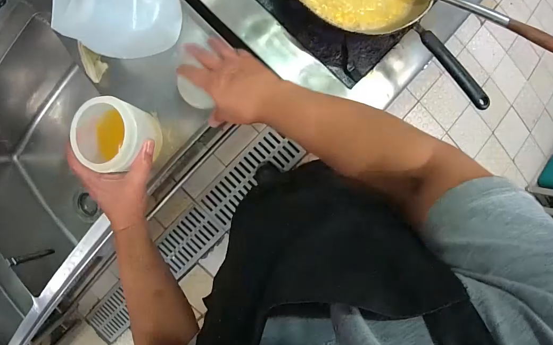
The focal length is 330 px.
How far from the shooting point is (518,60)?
1.336 metres

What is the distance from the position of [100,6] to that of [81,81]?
23.71 inches

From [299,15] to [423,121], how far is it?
1.019 meters

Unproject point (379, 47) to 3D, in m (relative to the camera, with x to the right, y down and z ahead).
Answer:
(0.197, -0.237, 0.571)

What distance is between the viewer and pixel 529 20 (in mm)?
1301

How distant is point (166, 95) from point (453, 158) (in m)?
0.482

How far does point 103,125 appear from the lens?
1.420 ft

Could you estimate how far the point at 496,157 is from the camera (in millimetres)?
1347

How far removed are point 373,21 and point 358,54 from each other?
72 mm

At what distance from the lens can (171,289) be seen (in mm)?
426

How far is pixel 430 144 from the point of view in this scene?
293 millimetres

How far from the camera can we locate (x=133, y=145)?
363mm

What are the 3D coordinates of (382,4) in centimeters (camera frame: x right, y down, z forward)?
(19.1, -30.2, 51.6)

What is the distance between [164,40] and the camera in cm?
48.3

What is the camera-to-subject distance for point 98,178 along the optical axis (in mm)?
374

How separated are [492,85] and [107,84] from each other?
5.242ft

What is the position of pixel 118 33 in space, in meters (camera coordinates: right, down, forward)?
(-0.231, -0.191, 0.400)
